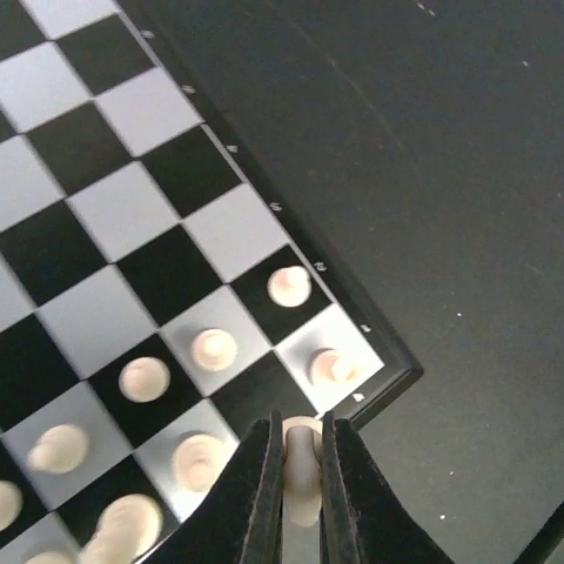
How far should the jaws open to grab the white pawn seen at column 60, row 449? 18 millimetres.
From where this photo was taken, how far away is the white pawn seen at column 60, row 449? 159 millimetres.
